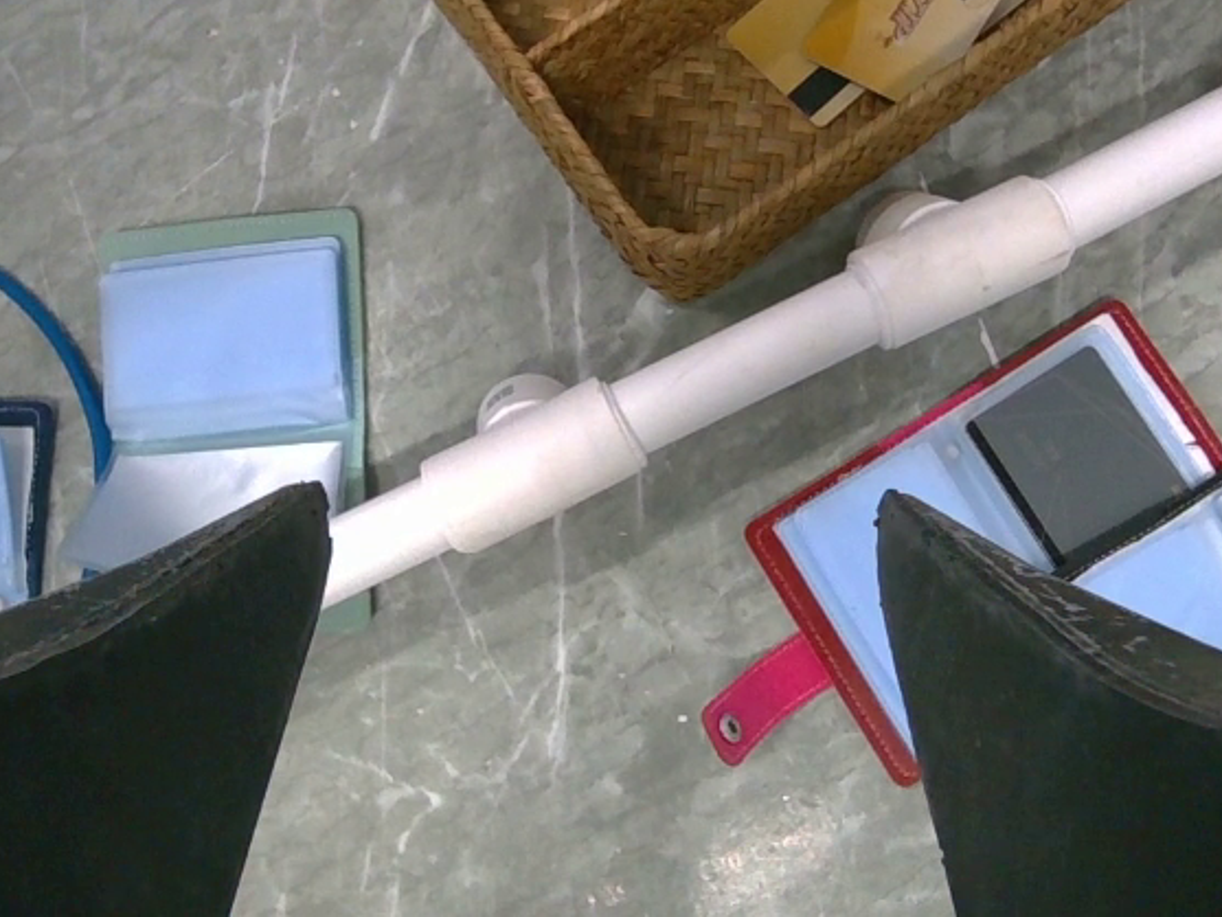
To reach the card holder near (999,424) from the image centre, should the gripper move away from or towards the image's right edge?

towards

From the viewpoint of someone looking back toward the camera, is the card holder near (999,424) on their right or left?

left

